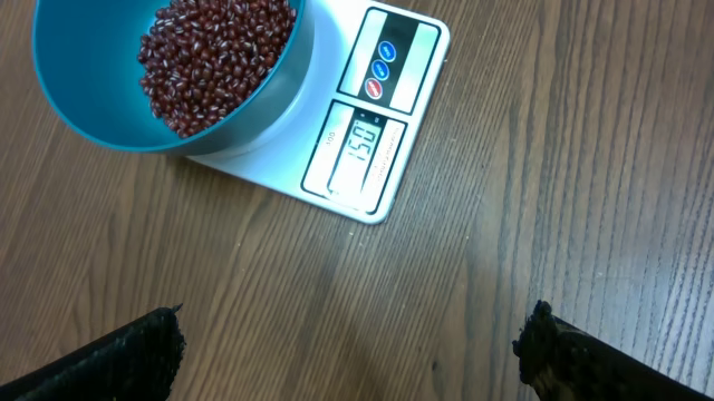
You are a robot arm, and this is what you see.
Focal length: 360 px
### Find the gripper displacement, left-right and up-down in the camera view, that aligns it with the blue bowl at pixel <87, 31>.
Slide 17.5 cm left and 6.9 cm up.

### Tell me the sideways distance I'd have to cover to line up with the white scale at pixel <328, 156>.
Approximately 2.0 cm left.

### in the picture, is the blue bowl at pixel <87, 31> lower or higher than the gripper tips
The blue bowl at pixel <87, 31> is higher in the picture.

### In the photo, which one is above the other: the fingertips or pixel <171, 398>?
In the photo, the fingertips are above pixel <171, 398>.

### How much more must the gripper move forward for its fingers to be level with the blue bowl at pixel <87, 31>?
Estimated 18.6 cm.

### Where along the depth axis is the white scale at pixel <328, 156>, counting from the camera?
Around 25.2 cm.

